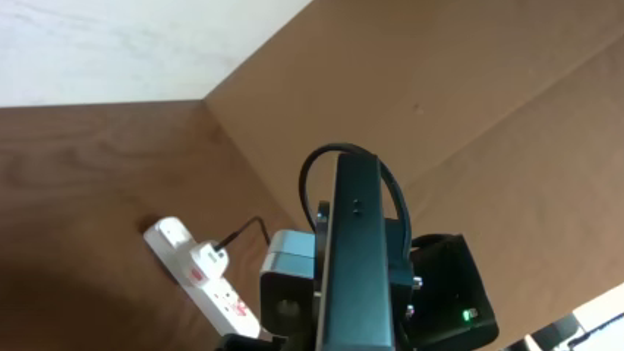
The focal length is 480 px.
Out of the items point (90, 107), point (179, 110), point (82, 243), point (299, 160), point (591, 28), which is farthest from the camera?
point (299, 160)

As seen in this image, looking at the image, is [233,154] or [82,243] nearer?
[82,243]

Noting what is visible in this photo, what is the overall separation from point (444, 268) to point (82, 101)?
61.9cm

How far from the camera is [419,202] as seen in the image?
949mm

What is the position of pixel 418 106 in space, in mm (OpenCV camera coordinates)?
(207, -135, 918)

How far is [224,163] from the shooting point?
3.192ft

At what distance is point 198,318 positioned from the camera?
0.629m

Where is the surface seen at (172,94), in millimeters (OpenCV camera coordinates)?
(-261, -152, 920)

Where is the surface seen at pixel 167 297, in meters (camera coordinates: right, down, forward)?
(-0.181, 0.155, 0.609)

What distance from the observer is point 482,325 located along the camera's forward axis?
256 mm

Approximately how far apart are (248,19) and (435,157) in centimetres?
43.0

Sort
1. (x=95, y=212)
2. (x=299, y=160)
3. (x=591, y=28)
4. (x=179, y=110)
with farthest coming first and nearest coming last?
(x=299, y=160) > (x=179, y=110) > (x=591, y=28) > (x=95, y=212)

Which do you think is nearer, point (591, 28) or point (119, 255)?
point (119, 255)

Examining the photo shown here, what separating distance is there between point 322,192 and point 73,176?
0.508 metres

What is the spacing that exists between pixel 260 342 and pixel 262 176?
2.745 feet

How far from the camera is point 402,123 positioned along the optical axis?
0.934 metres

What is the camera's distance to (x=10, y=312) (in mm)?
440

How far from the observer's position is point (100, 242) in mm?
577

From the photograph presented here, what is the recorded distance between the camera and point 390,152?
37.45 inches

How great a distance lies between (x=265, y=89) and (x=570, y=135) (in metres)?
0.604

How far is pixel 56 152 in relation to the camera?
611mm

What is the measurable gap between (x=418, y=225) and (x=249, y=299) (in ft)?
1.272
